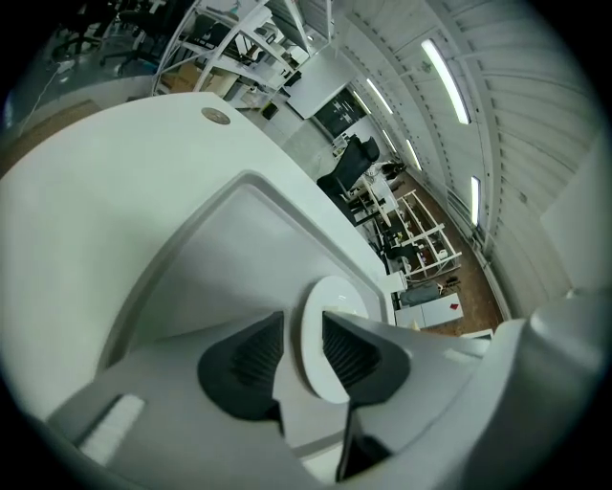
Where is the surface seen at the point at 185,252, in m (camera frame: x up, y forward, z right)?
(-0.005, 0.066, -0.065)

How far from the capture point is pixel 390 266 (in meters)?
2.965

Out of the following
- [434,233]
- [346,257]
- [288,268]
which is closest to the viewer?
[288,268]

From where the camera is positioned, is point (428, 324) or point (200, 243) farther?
point (428, 324)

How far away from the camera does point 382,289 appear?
305 millimetres

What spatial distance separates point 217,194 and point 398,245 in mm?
3296

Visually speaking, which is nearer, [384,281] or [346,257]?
[346,257]

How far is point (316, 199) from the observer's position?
0.263m

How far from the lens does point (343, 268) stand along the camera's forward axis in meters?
0.182

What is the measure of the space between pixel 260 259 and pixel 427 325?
302.1 centimetres

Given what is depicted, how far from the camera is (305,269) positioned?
12.9cm

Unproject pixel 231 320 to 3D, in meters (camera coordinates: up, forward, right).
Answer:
(-0.044, 0.072, -0.042)

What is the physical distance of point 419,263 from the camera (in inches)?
96.34

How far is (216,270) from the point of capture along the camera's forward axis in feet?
0.244

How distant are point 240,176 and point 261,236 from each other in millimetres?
53

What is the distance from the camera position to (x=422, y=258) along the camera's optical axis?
2433mm

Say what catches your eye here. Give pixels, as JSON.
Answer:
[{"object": "plate", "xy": [320, 336]}]

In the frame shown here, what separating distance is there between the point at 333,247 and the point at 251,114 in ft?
7.819
